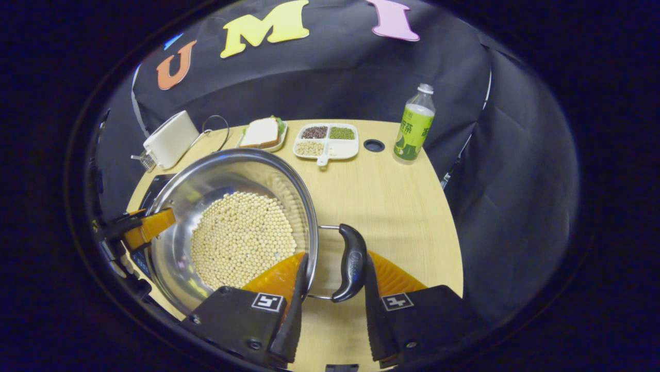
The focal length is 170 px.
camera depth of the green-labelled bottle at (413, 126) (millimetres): 270
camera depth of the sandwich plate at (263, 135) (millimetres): 394
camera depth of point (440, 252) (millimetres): 228
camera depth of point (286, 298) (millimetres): 69
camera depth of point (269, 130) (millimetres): 408
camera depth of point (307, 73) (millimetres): 442
